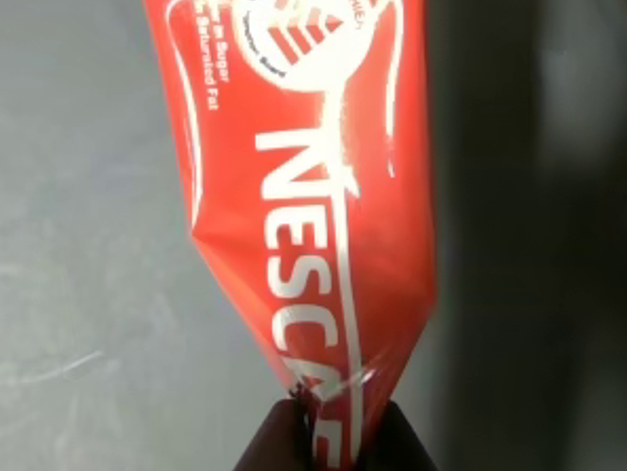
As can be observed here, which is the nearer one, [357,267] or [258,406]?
[357,267]

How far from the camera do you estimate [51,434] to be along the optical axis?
0.518 feet

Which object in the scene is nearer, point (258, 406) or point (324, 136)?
point (324, 136)

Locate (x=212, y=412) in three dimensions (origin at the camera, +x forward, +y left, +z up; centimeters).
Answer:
(15.7, 2.3, -4.0)

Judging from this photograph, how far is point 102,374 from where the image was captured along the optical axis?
0.157 metres

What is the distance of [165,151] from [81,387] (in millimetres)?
57

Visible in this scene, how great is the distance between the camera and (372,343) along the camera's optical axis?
3.05 inches

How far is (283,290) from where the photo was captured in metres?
0.078

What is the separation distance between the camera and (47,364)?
0.513ft

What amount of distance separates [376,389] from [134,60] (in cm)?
10.0

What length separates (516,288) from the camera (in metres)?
0.147

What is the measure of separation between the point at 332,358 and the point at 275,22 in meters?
0.038

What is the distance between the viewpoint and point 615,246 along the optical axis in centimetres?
14.5

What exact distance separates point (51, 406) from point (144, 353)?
0.024 meters

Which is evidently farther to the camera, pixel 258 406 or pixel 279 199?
pixel 258 406

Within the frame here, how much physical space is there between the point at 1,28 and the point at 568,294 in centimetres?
13.7

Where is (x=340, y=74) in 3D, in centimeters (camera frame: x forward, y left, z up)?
(7.5, -0.3, 1.8)

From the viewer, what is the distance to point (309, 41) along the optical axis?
7.4cm

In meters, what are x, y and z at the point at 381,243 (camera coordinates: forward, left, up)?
(0.077, -0.008, -0.001)

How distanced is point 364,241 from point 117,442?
107mm

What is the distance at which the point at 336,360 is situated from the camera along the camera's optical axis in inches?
3.03
